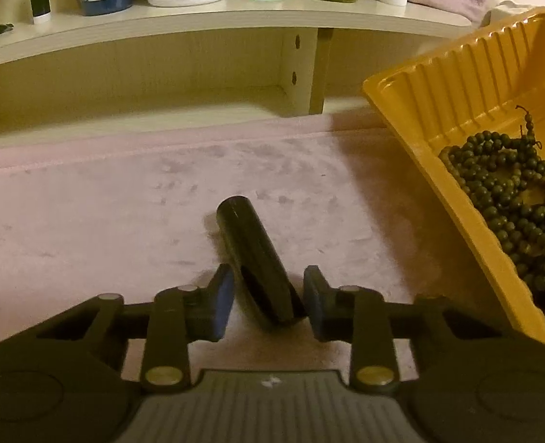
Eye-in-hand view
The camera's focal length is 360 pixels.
Q: camera to the surface at <393, 24> longer than camera to the surface at <357, 301>? (Y/N)
A: Y
Q: camera to the surface at <155, 353> longer than camera to the surface at <19, 148>? (Y/N)
A: N
Q: camera to the surface at <520, 98> longer than camera to the surface at <40, 104>? (Y/N)
A: N
Q: please estimate depth for the surface at <160, 37>
A: 28.6 cm
Q: Between the surface at <393, 24> and the surface at <40, 104>, how far is it?
A: 33.6 cm
Q: The surface at <160, 37> from the surface at <357, 301>, distance?
A: 29.5 cm
Q: Checking: how far is the surface at <520, 98> from the surface at <19, 148>?
A: 42.0 cm
